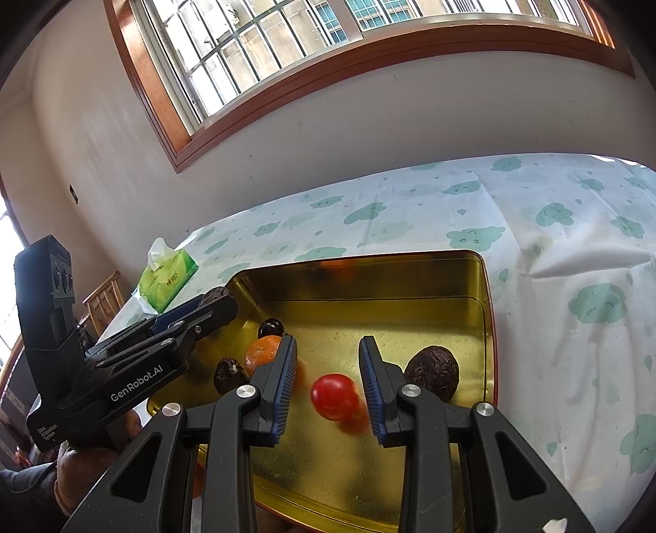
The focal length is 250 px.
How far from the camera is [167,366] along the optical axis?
0.105 m

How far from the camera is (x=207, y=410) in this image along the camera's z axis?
0.071 meters

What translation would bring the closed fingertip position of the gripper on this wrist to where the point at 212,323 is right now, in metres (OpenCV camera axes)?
(-0.078, -0.007, 0.027)

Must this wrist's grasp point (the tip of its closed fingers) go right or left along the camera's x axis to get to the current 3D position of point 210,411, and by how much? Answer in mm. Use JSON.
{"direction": "left", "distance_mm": 41}

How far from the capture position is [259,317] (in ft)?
0.879

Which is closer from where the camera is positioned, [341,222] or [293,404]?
[293,404]

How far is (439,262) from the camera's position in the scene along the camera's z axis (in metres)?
0.166

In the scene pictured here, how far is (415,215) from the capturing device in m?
0.307

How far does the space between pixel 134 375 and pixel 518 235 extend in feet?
1.044

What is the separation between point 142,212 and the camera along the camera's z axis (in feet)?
3.500

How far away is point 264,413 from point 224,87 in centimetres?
108.9

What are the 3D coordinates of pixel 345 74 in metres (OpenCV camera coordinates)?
(0.042, -0.453, 0.423)

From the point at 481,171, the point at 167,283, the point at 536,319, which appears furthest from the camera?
the point at 167,283

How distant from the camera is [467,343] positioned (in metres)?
0.154

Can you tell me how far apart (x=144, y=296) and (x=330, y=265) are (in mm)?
375

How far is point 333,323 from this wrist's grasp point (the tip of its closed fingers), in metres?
0.092

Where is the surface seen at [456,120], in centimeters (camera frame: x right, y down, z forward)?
(28.1, -34.3, 41.3)

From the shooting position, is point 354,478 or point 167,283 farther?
point 167,283

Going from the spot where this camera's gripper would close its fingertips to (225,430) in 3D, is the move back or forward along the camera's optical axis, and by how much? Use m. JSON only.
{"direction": "back", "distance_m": 0.072}

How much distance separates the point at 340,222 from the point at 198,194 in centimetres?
73.8

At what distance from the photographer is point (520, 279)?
0.159 metres

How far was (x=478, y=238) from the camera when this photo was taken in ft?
0.750

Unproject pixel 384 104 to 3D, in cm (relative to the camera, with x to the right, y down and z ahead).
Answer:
(12.9, -38.8, 45.2)

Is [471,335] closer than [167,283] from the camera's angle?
Yes

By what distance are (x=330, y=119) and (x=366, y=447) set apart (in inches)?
24.63

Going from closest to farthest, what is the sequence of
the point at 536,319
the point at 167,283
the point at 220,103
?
the point at 536,319
the point at 167,283
the point at 220,103

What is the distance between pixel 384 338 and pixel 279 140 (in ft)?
2.018
